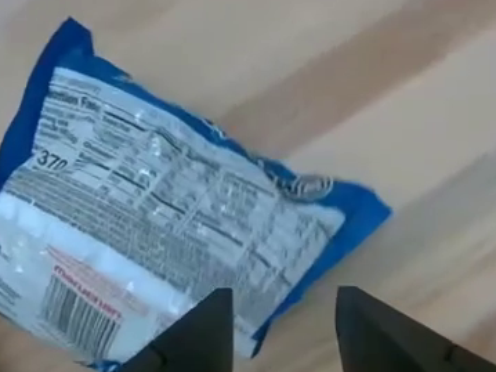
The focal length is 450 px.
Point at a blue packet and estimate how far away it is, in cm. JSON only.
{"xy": [151, 253], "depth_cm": 13.9}
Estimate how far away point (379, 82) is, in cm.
19.2
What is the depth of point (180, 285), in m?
0.14
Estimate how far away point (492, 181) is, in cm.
18.5
